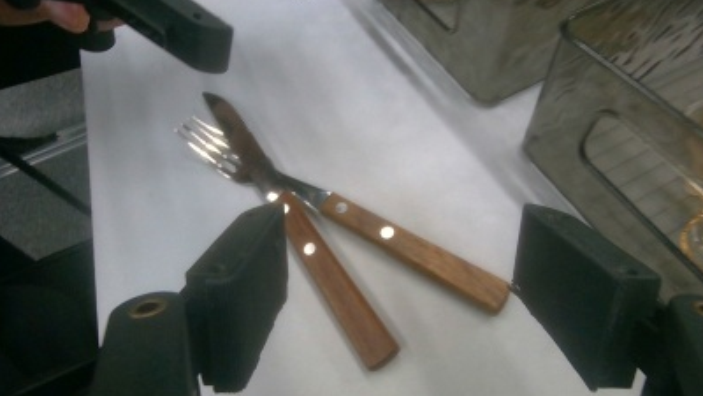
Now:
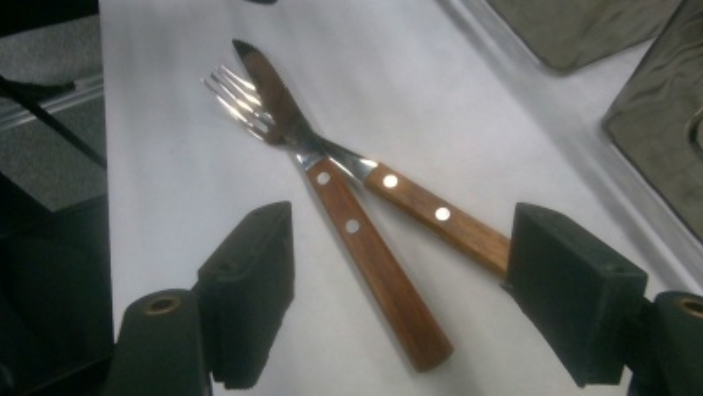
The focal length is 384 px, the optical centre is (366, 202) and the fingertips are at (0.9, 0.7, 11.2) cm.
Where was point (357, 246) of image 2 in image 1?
[314, 265]
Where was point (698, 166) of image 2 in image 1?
[592, 180]
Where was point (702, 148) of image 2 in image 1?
[594, 166]
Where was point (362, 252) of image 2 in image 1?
[319, 271]
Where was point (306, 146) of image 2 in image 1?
[269, 182]
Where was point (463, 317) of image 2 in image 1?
[408, 321]
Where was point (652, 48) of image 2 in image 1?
[545, 84]
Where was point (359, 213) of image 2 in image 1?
[315, 237]
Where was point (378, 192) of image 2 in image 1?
[332, 218]
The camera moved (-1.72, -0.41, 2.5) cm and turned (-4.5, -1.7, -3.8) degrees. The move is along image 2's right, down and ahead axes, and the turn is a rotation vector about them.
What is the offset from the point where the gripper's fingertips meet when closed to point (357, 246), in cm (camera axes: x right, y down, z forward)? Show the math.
Same point in image 1: (314, 265)
Lens distortion: small
With the camera's turn undone = (314, 265) rotated by (4.5, 1.7, 3.8) degrees = (323, 231)
Parallax in x = 323 - 357 = -34 px
Pixels from centre = 323 - 366 = -43 px
Depth = (focal length * move right - pixels from centre * move ahead) / parallax = (384 * (-1.72) - (-43) * 2.5) / (-34) = (-660.48 - (-107.5)) / (-34) = -552.98 / (-34) = 16.3 cm
Right of the camera = (x - centre x) * depth / focal length = (357 - 366) * 16.3 / 384 = -0.4 cm
Down from the camera = (y - centre y) * depth / focal length = (246 - 202) * 16.3 / 384 = 1.9 cm
Offset = (right, down, depth) - fingertips = (-0.4, 1.9, 16.3) - (0.9, 0.7, 11.2) = (-1.3, 1.2, 5.1) cm
Between the fingers? no
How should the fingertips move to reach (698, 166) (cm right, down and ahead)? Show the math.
Same point in image 1: (592, 180)
Lens distortion: small
With the camera's turn undone = (592, 180) rotated by (4.5, 1.7, 3.8) degrees = (611, 165)
Parallax in x = 611 - 698 = -87 px
Pixels from centre = 611 - 366 = 245 px
Depth = (focal length * move right - pixels from centre * move ahead) / parallax = (384 * (-1.72) - 245 * 2.5) / (-87) = (-660.48 - 612.5) / (-87) = -1272.98 / (-87) = 14.6 cm
Right of the camera: about 12.8 cm
Down from the camera: about -1.4 cm
Offset = (right, down, depth) - fingertips = (12.8, -1.4, 14.6) - (0.9, 0.7, 11.2) = (11.9, -2.1, 3.4) cm
Between the fingers? no
